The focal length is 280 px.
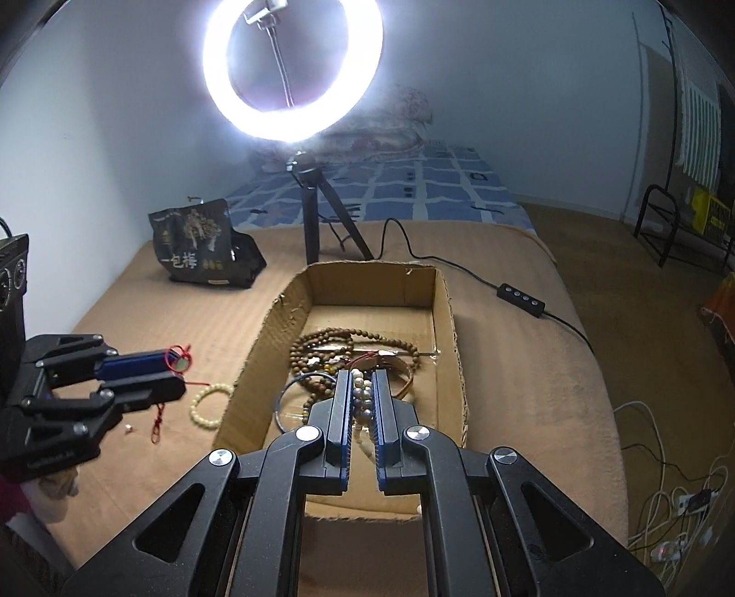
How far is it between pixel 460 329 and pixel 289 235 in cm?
39.3

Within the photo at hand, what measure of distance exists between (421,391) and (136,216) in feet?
2.758

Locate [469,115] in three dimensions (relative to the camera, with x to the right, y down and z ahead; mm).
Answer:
(567, -998, 1167)

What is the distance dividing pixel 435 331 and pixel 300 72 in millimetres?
343

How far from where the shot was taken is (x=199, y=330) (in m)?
0.364

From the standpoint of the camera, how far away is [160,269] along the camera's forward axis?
53.4 cm

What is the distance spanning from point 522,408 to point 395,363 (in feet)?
0.448

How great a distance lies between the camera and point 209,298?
16.69 inches

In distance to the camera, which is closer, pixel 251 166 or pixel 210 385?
pixel 210 385

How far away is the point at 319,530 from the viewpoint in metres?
0.171

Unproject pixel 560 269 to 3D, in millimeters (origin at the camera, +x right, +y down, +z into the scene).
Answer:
(800, -143, 930)

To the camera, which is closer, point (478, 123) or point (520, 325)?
point (520, 325)

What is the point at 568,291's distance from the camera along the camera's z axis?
2.734 ft

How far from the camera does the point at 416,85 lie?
1.112 metres

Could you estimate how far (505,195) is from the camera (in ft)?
2.226

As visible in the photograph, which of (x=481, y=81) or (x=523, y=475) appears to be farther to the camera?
(x=481, y=81)

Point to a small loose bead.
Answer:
(129, 428)

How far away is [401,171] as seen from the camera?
880mm

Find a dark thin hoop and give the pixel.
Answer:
(287, 395)
